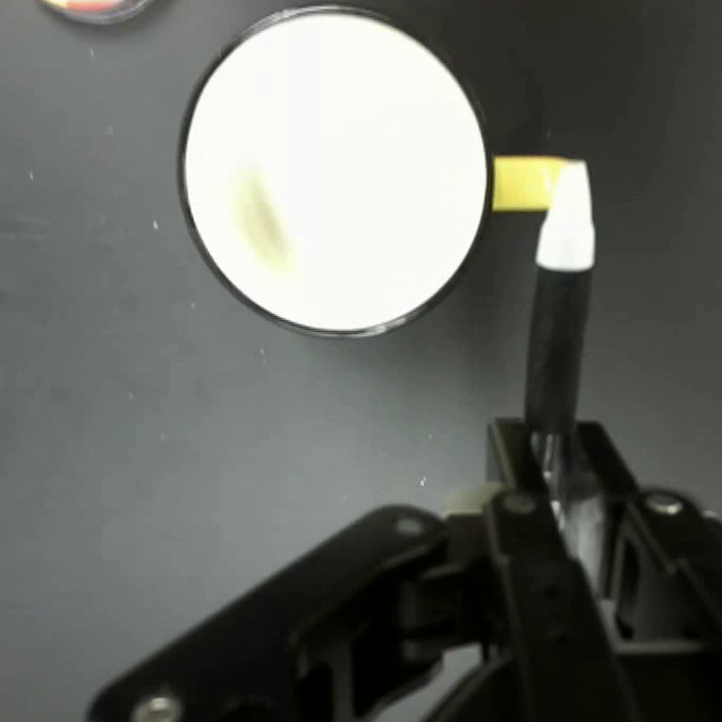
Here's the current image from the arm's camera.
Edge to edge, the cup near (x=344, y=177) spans 9 cm.
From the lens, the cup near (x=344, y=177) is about 23 cm away.
